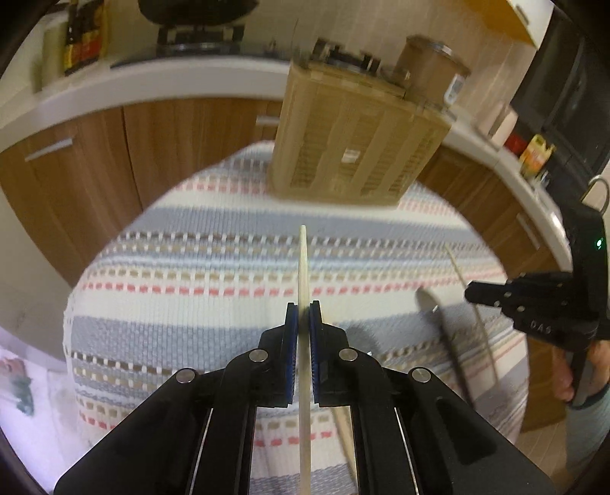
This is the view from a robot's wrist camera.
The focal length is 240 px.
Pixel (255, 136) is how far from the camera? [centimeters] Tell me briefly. 35.8 centimetres, roughly.
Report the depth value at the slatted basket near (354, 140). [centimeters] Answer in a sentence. That's 20.4 centimetres.
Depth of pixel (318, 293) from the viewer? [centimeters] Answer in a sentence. I'd estimate 20.7 centimetres.
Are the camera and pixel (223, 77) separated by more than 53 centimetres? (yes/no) no
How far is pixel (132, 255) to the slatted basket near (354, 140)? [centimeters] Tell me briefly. Roughly 23.9 centimetres.
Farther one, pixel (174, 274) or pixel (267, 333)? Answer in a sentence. The farther one is pixel (174, 274).
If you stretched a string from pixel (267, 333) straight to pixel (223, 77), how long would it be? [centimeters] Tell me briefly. Straight line: 33.2 centimetres.
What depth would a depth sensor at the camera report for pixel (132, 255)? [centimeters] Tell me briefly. 17.7 centimetres from the camera.
